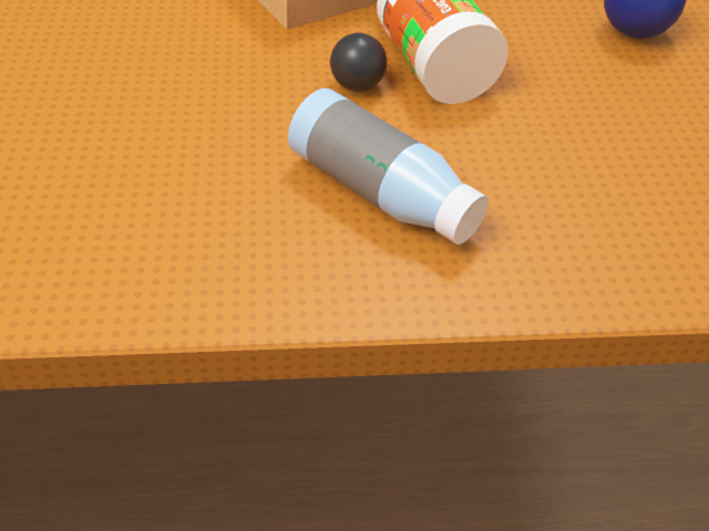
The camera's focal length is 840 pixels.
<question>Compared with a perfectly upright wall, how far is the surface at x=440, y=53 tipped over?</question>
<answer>roughly 1 deg</answer>
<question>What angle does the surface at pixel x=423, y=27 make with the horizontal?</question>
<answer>roughly 51 deg</answer>
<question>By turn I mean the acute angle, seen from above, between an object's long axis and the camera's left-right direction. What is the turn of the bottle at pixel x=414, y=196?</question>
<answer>roughly 43 deg</answer>
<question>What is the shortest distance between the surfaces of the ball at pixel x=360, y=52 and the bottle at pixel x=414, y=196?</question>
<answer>roughly 35 mm</answer>
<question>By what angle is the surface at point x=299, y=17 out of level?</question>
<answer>roughly 90 deg</answer>
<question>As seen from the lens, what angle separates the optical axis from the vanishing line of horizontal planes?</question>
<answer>roughly 48 deg</answer>
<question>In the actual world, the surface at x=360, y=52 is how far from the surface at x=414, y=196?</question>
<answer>roughly 132 mm</answer>
